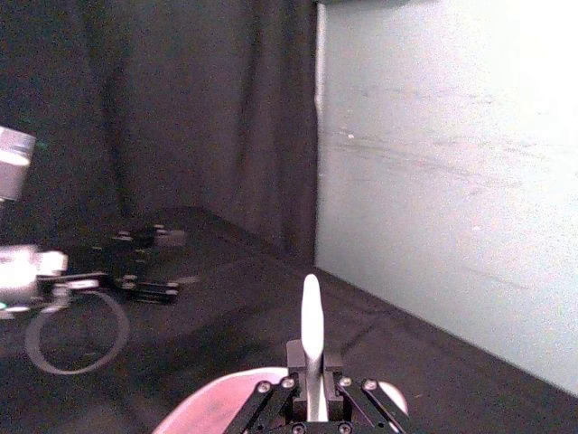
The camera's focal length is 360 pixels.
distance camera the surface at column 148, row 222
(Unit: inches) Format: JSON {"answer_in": 31.4}
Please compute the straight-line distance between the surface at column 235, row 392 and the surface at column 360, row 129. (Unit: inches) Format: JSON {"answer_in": 26.4}
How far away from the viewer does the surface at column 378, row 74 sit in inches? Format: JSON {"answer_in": 30.2}
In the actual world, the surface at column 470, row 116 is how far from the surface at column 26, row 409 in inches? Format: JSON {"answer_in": 30.0}
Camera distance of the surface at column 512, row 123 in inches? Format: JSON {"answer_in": 24.0}
